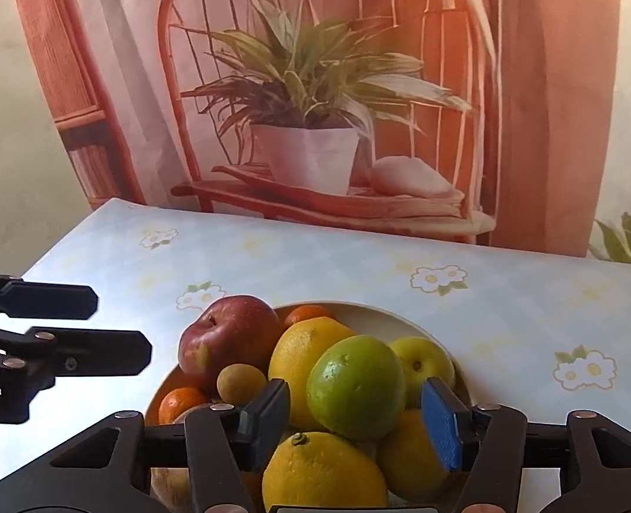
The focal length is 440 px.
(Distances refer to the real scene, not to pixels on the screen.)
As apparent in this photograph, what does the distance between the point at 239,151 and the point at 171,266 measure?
20.4 cm

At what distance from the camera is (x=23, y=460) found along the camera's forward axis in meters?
0.26

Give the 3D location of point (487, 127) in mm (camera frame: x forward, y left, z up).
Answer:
(391, -164, 128)

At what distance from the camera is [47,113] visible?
32.29 inches

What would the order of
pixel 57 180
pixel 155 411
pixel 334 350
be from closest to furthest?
pixel 334 350 → pixel 155 411 → pixel 57 180

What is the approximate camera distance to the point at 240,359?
241 mm

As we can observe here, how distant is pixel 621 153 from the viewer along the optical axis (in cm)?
34.3

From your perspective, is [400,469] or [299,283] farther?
[299,283]

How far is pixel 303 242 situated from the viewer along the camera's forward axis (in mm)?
419

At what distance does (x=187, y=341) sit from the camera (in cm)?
25.5

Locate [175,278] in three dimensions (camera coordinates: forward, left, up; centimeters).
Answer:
(40.6, 13.5, -2.0)

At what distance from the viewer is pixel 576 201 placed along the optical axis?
0.40 metres

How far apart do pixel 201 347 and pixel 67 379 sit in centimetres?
17.7

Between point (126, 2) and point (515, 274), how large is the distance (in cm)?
55.8

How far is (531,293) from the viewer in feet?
1.01

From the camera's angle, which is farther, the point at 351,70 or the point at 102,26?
the point at 102,26

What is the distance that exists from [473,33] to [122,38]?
0.45 meters

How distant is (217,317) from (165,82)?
412 mm

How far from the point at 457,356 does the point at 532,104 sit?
0.25 m

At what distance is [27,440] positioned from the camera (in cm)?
27.5

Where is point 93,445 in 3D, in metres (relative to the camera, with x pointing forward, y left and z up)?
(0.074, 0.046, -0.037)

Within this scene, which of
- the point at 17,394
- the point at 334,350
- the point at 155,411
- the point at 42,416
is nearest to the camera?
the point at 17,394

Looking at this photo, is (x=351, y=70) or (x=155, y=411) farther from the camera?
(x=351, y=70)
